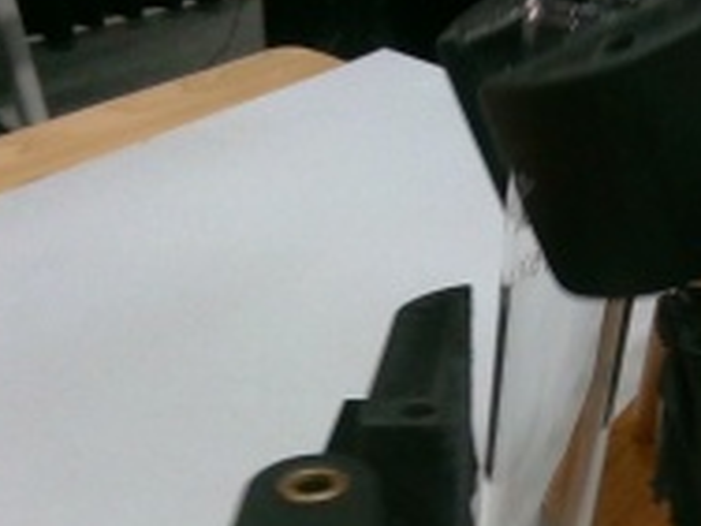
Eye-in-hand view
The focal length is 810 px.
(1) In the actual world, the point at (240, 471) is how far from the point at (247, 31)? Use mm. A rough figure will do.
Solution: 2268
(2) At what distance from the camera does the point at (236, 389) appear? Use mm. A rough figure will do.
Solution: 311
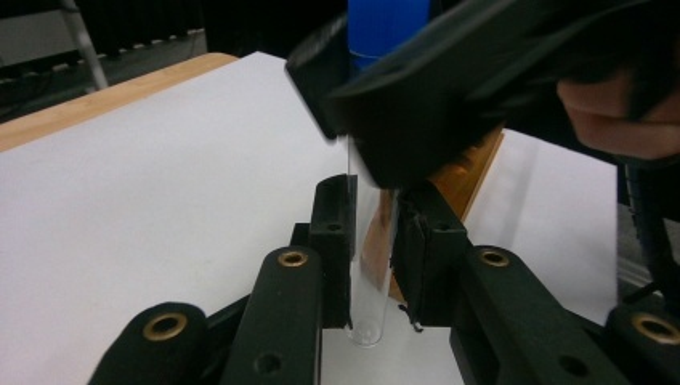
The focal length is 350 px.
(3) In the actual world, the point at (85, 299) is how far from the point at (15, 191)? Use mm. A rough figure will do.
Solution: 141
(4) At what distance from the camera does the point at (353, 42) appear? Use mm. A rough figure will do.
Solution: 69
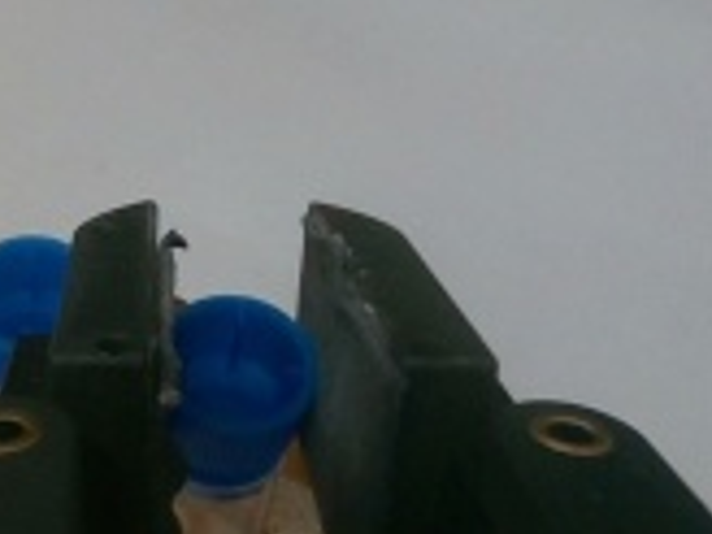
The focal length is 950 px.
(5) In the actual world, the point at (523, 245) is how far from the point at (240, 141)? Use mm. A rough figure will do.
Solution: 93
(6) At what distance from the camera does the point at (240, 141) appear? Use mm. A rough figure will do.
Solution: 309
